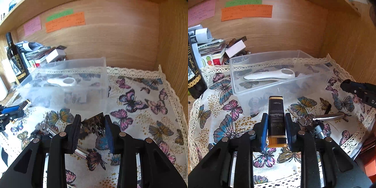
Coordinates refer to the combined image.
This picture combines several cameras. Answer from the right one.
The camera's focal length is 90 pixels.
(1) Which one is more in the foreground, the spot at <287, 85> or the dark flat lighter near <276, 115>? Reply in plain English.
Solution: The dark flat lighter near <276, 115>, I think.
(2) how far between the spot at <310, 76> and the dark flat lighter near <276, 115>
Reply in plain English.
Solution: ~11.6 centimetres
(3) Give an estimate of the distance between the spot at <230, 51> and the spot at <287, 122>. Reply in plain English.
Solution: Roughly 29.5 centimetres in a straight line.
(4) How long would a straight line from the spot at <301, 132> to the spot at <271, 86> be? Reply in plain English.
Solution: Approximately 8.9 centimetres.
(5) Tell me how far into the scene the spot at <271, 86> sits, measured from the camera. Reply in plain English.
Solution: The depth is 14.5 centimetres.
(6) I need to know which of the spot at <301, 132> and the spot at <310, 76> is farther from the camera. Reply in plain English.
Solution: The spot at <310, 76>, it's more distant.
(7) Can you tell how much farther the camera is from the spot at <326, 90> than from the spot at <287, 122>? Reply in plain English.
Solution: It's 17.8 centimetres farther away.
